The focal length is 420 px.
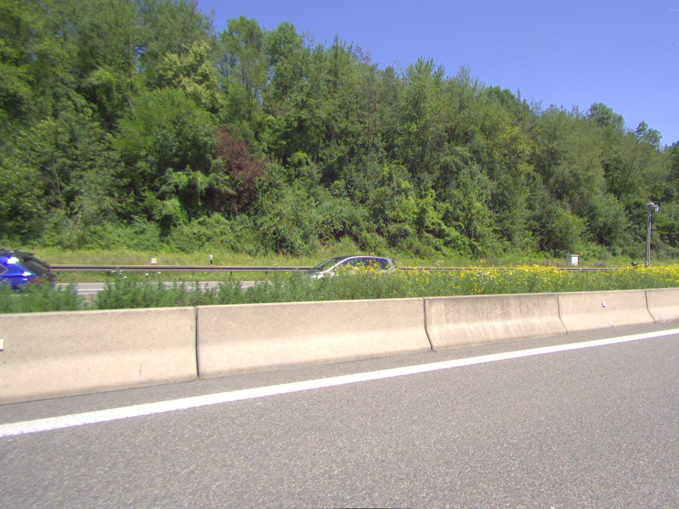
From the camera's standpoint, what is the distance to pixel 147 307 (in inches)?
196

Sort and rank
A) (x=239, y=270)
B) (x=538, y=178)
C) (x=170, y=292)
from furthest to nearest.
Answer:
(x=538, y=178) > (x=239, y=270) > (x=170, y=292)

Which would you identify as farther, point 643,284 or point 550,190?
point 550,190

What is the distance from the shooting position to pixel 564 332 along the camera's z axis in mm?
8084

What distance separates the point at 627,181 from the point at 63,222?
77.7 meters

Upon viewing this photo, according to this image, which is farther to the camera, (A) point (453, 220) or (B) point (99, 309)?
(A) point (453, 220)

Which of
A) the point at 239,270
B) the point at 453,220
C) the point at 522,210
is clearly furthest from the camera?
the point at 522,210

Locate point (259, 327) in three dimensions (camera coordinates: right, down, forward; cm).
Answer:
(-103, 92, 552)

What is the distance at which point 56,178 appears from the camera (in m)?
29.5

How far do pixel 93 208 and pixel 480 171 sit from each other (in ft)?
136

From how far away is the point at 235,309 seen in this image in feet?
17.8

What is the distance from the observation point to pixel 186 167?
3031cm

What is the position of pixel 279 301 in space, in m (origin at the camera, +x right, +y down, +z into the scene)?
(-0.92, 0.69, 6.49)

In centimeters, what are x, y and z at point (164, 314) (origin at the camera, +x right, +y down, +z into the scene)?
(-204, 67, 507)

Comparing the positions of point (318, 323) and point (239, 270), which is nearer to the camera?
point (318, 323)

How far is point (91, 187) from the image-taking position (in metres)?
30.6

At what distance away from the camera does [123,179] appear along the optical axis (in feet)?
98.8

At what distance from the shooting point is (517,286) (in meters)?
8.40

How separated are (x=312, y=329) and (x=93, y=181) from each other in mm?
36652

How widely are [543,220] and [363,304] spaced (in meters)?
52.1

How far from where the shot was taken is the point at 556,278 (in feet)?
30.9

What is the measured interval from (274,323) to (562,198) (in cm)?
5795

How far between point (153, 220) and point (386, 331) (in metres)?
28.7
